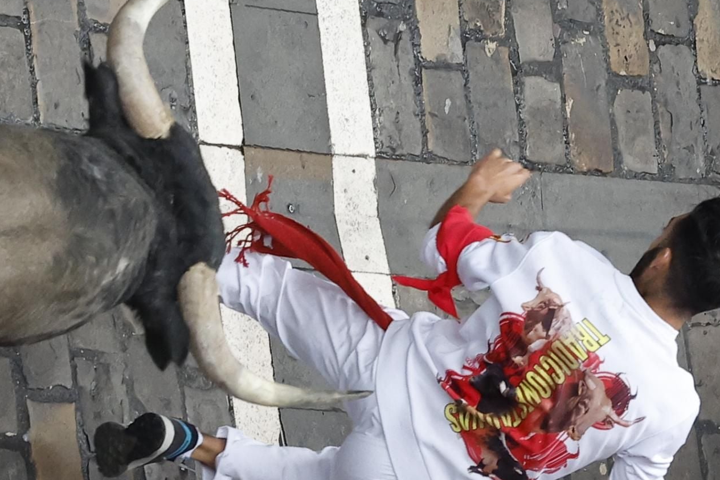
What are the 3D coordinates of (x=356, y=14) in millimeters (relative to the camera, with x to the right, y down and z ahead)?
(-19, -1158, 11505)

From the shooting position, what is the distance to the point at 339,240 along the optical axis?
35.3ft

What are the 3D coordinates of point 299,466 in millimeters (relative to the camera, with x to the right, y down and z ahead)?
(-223, 840, 8321)

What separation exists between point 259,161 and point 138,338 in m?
1.49

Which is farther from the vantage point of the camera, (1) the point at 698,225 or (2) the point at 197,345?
(1) the point at 698,225

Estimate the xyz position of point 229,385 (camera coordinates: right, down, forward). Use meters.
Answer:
(-0.36, 0.40, 6.17)

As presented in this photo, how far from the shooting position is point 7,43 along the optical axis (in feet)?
31.4

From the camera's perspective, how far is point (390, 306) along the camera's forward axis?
10552mm

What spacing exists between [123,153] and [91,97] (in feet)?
0.59

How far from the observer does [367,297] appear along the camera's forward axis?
26.6 ft

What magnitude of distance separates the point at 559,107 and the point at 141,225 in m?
6.36

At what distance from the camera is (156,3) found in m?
6.11

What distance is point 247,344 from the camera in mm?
10089

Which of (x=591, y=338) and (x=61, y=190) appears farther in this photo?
(x=591, y=338)

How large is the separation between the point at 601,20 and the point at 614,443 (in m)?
5.76

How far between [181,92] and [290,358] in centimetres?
133

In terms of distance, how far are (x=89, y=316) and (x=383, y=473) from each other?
1688mm

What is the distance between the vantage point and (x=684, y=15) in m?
13.3

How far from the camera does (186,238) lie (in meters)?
6.42

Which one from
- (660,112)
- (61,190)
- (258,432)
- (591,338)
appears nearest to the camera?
(61,190)

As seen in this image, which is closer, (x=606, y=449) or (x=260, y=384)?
(x=260, y=384)

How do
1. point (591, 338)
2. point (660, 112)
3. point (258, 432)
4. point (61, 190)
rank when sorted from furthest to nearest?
point (660, 112), point (258, 432), point (591, 338), point (61, 190)

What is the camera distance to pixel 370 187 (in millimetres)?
11072
